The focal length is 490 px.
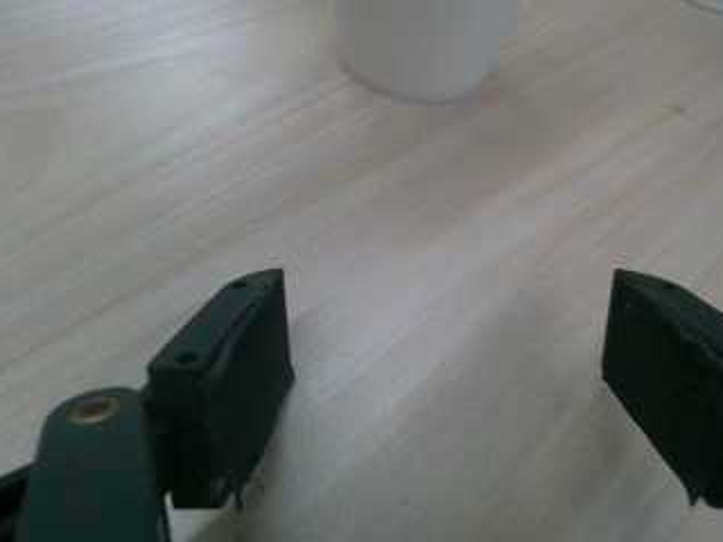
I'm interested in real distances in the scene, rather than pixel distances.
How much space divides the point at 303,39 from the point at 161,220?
0.087m

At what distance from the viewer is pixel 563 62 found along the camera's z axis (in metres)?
0.184

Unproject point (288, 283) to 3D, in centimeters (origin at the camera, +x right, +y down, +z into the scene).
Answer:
(-1.8, 0.3, 12.5)

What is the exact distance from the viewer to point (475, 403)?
0.361 feet

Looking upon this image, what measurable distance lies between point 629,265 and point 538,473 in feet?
0.218

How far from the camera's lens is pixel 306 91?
16.3 centimetres

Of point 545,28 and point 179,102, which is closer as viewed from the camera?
point 179,102

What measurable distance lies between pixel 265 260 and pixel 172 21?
4.17 inches

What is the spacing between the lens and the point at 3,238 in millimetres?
127

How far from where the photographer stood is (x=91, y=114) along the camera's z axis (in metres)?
0.151

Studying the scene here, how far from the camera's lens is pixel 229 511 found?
9.7 centimetres

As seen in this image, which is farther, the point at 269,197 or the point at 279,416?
the point at 269,197

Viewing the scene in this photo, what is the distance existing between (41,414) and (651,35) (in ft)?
0.822

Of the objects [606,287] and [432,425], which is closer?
[432,425]

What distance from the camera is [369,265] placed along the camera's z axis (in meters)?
0.129

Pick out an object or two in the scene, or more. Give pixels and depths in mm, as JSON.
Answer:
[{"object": "cup", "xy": [425, 44], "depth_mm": 149}]

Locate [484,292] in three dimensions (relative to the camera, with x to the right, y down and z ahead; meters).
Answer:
(0.032, 0.006, 0.126)

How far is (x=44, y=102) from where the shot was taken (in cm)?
15.2
